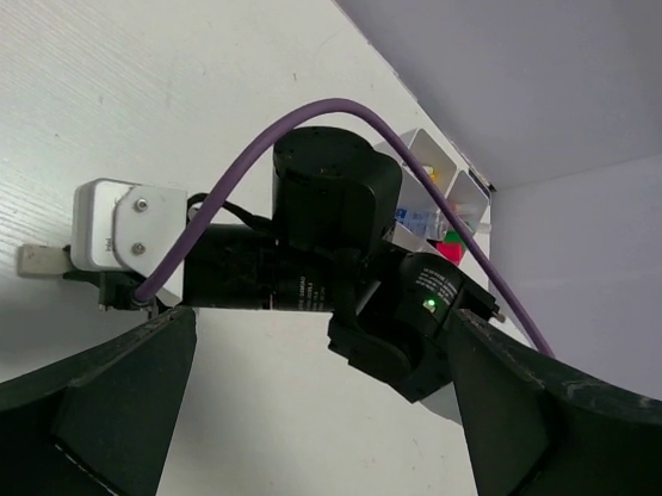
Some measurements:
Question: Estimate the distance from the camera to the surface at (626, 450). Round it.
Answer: 0.06m

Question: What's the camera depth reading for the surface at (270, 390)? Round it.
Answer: 0.48m

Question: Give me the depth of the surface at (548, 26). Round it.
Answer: 0.69m

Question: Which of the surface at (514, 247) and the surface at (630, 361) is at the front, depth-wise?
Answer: The surface at (630, 361)

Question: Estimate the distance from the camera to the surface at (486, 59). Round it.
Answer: 0.77m

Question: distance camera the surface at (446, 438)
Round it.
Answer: 0.72m

